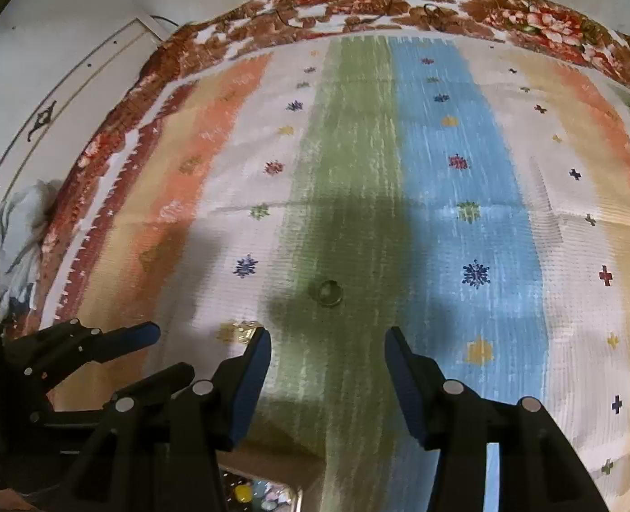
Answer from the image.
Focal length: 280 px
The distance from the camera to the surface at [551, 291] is 15.8 centimetres.
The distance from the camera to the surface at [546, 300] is 15.7 centimetres.
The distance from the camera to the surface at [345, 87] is 32.9 centimetres.
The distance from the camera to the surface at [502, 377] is 14.4 centimetres.
